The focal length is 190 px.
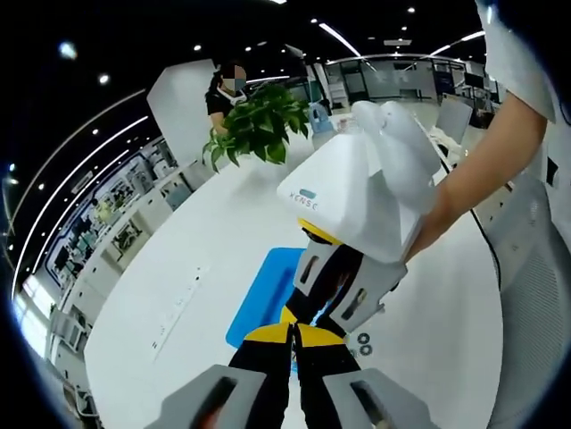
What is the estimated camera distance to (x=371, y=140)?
7.3cm

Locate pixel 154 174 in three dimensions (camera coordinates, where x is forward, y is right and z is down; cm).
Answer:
(277.4, -270.9, -106.6)

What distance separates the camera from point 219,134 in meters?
0.546

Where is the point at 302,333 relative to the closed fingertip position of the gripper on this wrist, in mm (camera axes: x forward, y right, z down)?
(-19, 1, 1)

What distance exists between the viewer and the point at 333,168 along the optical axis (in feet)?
0.265

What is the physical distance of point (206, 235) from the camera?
530 millimetres

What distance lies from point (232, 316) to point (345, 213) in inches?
11.88

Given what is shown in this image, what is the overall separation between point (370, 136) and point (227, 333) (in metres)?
0.256

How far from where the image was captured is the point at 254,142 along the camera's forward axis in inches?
20.93

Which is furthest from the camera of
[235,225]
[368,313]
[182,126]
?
[182,126]

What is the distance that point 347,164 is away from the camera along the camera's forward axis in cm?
7.7

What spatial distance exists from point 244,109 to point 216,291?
53.9 centimetres

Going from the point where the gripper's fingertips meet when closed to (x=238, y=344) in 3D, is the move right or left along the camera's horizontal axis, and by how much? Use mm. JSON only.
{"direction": "left", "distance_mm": 78}

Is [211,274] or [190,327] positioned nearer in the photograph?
[190,327]

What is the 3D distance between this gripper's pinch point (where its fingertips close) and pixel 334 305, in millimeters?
33

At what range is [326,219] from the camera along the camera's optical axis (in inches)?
3.04

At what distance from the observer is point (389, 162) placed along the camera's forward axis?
6.6 centimetres

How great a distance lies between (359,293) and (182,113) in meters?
3.349

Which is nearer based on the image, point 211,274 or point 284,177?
point 211,274

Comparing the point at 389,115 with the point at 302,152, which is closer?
the point at 389,115

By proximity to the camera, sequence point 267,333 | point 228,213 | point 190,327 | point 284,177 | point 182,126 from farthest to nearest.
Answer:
point 182,126, point 284,177, point 228,213, point 190,327, point 267,333

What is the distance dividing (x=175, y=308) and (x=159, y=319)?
2.51 inches

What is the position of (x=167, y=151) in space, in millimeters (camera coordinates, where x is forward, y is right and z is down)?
(3182, -2821, -1731)

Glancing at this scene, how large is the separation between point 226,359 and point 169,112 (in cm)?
353.9

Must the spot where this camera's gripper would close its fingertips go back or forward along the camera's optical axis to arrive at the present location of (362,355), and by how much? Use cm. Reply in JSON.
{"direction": "forward", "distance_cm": 7.4}

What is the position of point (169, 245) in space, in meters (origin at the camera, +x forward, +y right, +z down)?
(0.583, -0.467, 0.057)

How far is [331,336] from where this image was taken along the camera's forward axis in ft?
0.290
